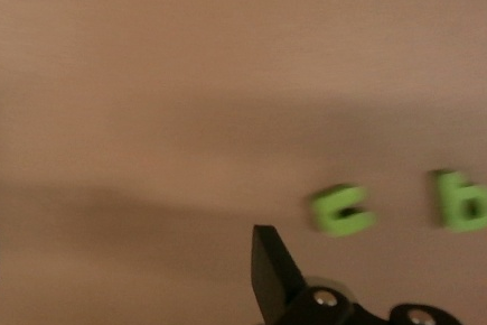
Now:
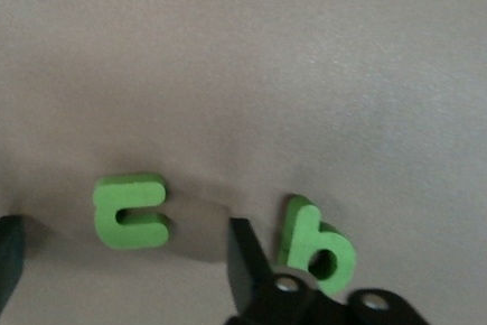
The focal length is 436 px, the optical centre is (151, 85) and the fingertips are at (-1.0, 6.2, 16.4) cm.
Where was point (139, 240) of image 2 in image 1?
[358, 225]
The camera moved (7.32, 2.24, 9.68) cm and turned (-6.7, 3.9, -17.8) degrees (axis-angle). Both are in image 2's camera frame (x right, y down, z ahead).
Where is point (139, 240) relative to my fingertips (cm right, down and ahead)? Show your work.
Same point in image 1: (358, 225)
Lens distortion: small
Without the rotation = (358, 225) rotated by (6.7, -3.9, 17.8) degrees = (275, 217)
Shift in x = 275 - 139 = 136 px
Pixels from centre = 275 - 151 = 124 px
Depth = (focal length * move right - pixels from centre * move ahead) / shift = (436 * 7.32 - 124 * 9.68) / 136 = (3191.52 - 1200.32) / 136 = 1991.2 / 136 = 14.6 cm
Right of the camera = (x - centre x) * depth / focal length = (139 - 151) * 14.6 / 436 = -0.4 cm
Down from the camera = (y - centre y) * depth / focal length = (240 - 85) * 14.6 / 436 = 5.2 cm
Offset = (right, down, depth) - fingertips = (-0.4, 5.2, 14.6) - (-1.0, 6.2, 16.4) = (0.6, -1.0, -1.8) cm
Between the fingers? maybe
